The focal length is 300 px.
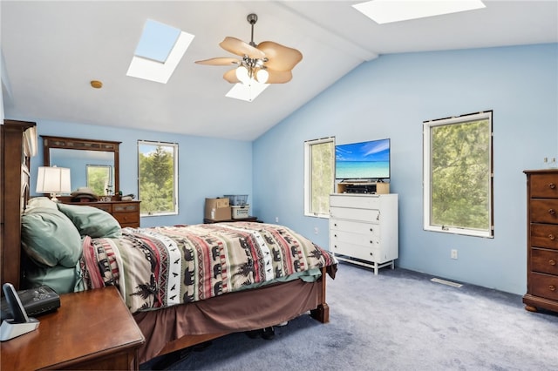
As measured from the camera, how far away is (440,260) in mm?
3596

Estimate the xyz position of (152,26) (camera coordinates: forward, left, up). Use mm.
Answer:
(3441, 1468, 1841)

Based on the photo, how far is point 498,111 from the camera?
10.3ft

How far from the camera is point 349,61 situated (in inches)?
168

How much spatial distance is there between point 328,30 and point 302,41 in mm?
426

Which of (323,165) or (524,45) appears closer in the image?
(524,45)

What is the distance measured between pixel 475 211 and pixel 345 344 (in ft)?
7.77

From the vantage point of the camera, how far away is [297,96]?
4.96 metres

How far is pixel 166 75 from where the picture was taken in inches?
158

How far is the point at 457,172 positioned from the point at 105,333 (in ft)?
12.5

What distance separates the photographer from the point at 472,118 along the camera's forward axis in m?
3.34

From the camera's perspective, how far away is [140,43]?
11.9 feet

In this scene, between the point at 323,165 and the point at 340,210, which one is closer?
the point at 340,210

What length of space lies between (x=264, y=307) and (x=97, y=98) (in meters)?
3.75

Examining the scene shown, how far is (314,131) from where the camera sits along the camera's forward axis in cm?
514

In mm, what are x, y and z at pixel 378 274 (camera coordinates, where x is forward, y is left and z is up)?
(3701, -1242, -1112)

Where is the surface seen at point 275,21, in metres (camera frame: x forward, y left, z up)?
(3.22, 0.04, 1.78)

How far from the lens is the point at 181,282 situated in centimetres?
181

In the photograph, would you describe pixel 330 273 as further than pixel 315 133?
No

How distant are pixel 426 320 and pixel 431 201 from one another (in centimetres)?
175

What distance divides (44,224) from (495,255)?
389cm

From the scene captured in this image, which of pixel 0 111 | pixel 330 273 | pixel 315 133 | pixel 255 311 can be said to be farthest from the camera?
pixel 315 133

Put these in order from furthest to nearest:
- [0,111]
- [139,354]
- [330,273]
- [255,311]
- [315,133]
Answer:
[315,133], [0,111], [330,273], [255,311], [139,354]
